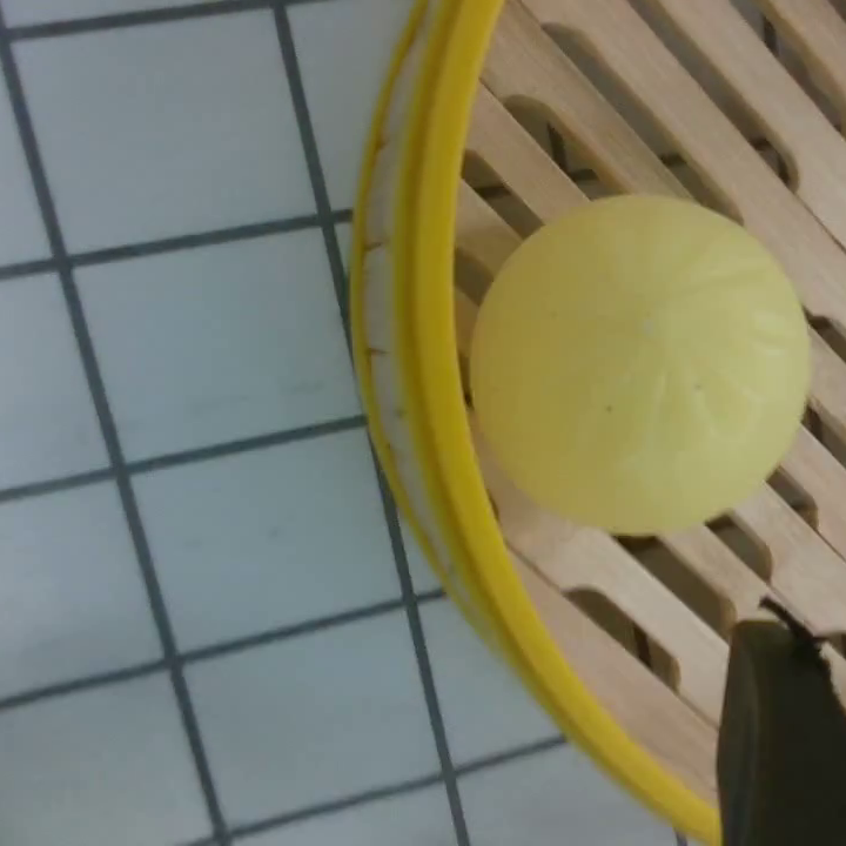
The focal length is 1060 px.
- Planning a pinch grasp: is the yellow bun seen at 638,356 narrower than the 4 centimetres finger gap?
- Nope.
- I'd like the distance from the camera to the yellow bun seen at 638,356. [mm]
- I'd say 160 millimetres.
